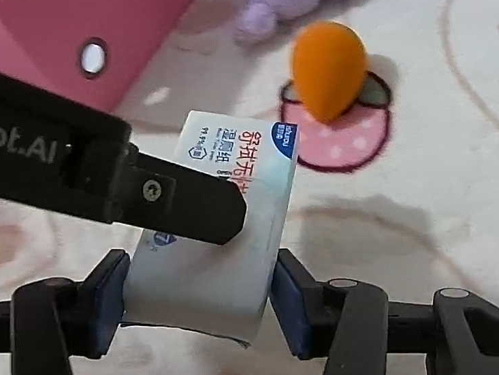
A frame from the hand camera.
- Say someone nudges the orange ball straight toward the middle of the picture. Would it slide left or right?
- Left.
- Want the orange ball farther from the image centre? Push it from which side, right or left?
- Left.
